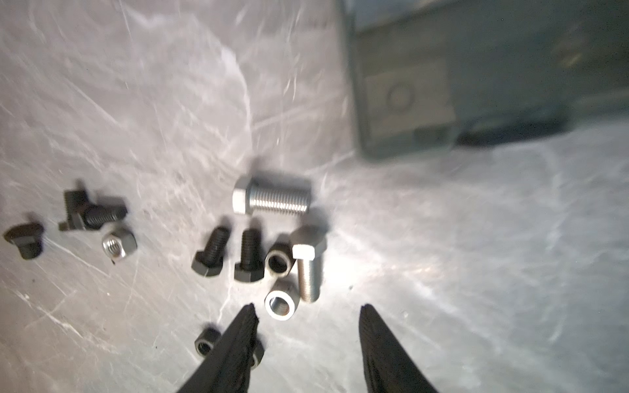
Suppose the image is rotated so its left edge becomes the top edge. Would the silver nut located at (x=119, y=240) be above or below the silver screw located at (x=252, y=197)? above
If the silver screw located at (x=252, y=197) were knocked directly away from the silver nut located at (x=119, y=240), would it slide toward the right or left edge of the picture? right
